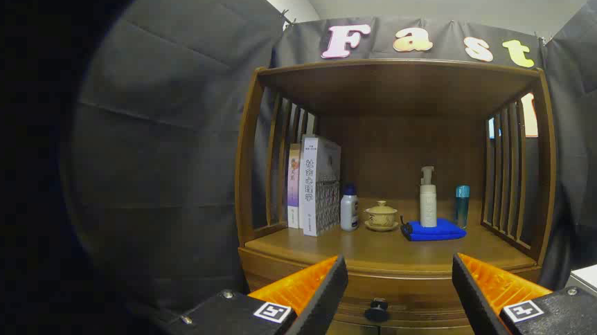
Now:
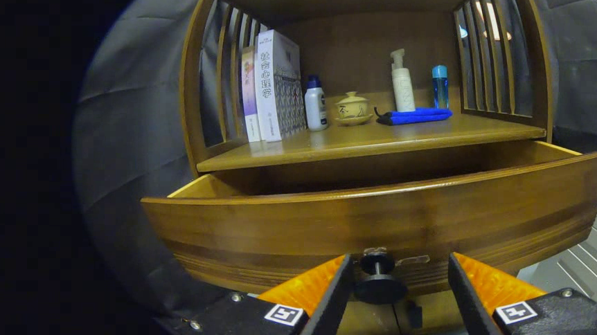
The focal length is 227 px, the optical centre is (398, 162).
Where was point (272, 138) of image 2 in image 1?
[309, 233]
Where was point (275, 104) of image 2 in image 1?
[315, 207]
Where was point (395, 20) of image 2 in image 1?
[431, 127]
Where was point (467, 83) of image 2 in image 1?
[488, 195]
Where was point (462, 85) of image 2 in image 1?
[484, 197]
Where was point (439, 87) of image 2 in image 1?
[460, 206]
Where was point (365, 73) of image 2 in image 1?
[397, 177]
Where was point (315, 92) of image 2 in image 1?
[350, 199]
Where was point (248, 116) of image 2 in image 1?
[291, 207]
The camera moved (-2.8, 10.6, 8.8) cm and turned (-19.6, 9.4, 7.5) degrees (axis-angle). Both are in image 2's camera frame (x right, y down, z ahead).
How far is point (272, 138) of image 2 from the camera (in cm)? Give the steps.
Same point in image 1: (309, 233)
Lens distortion: too large to triangulate
Depth ~ 37.2 cm
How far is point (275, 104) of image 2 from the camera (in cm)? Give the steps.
Same point in image 1: (315, 207)
Lens distortion: too large to triangulate
Depth ~ 35.3 cm
